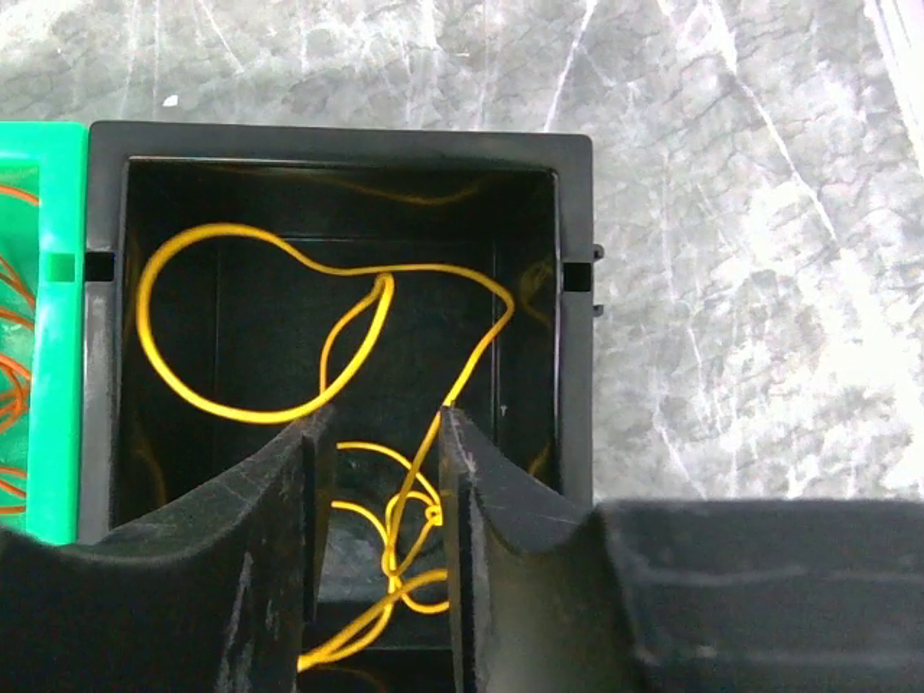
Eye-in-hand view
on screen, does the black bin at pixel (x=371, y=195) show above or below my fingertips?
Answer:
Above.
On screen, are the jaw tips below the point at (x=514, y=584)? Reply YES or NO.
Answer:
NO.
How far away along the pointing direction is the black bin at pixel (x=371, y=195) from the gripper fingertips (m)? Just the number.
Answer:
0.059
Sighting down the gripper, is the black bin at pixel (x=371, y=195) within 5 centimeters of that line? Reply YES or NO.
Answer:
YES.
